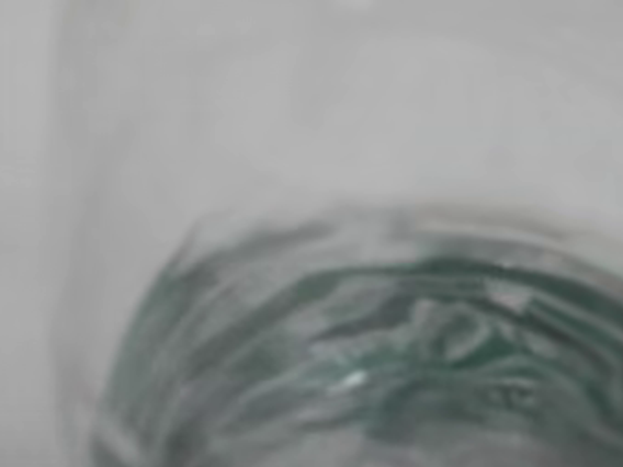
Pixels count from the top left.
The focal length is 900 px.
lens-to-point (x=449, y=206) distance:
26.8cm
point (x=305, y=61) to point (x=261, y=26) straight line:
3.1cm
point (x=261, y=26) depth estimate:
36.3cm
point (x=379, y=144) depth estimate:
29.8cm
point (x=245, y=181) depth estimate:
28.1cm
point (x=432, y=177)–point (x=245, y=181) distance:
5.8cm
point (x=15, y=261)-to-point (x=305, y=61) depth gap:
9.6cm
range to point (x=432, y=177):
28.2cm
